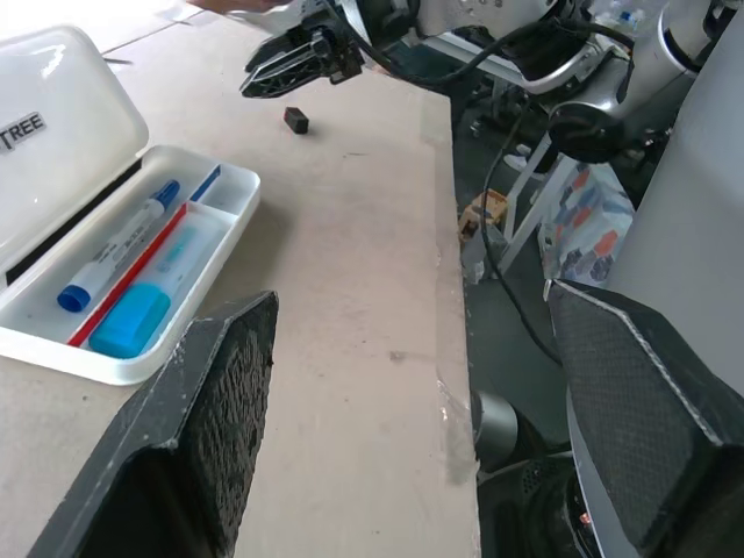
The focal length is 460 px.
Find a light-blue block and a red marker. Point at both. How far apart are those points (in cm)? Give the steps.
Light-blue block: at (128, 320), depth: about 22.6 cm
Red marker: at (128, 276), depth: about 24.7 cm
Gap in the image plane: about 2.5 cm
Depth gap = 24.7 - 22.6 = 2.1 cm
Total distance = sqrt(gap in the image plane^2 + depth gap^2) = sqrt(2.5^2 + 2.1^2) = 3.3 cm
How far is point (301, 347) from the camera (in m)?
0.26
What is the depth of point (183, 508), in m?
0.06
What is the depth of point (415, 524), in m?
0.20
